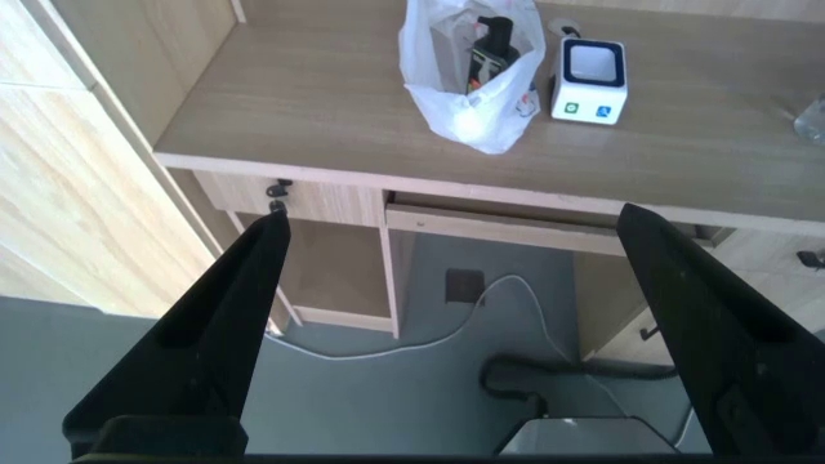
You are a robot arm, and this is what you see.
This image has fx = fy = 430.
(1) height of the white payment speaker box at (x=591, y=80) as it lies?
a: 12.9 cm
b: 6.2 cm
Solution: b
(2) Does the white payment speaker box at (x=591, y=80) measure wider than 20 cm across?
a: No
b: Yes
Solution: a
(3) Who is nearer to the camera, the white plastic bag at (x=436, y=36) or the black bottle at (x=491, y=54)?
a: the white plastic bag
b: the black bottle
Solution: b
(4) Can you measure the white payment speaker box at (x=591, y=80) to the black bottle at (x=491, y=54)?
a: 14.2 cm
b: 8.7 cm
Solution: a
